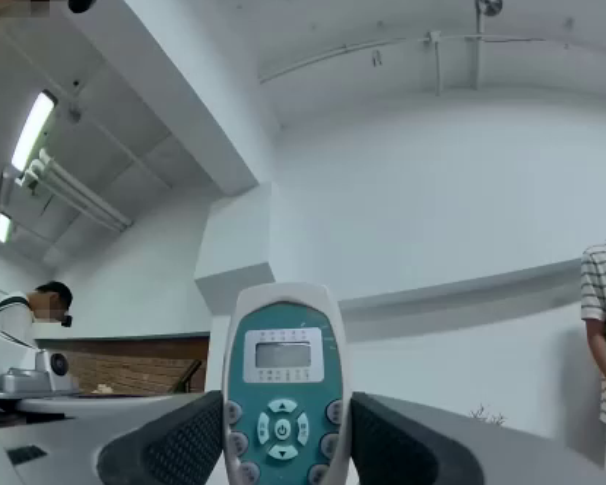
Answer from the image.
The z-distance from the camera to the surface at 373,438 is 58 mm.
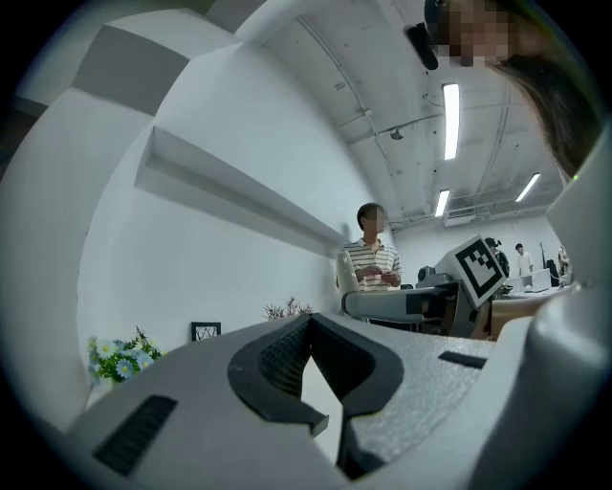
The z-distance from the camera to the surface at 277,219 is 846 mm.
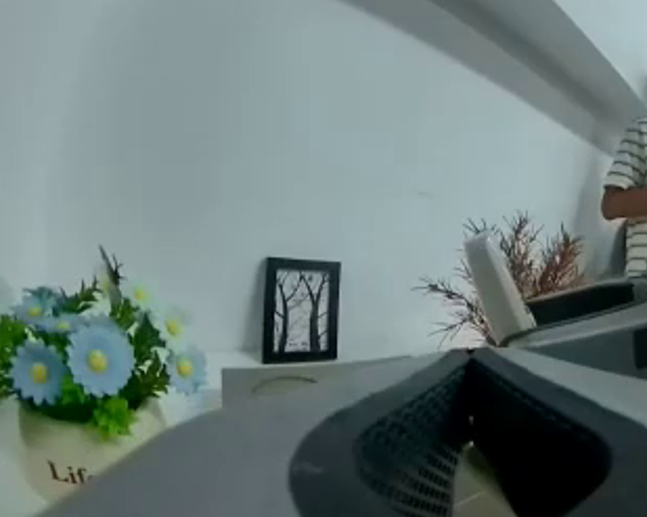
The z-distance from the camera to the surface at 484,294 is 147 mm.
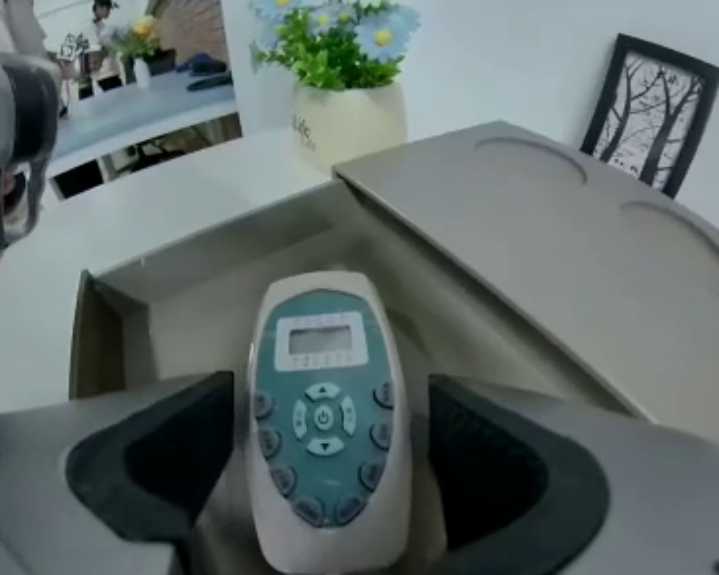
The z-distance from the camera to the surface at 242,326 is 150 mm.
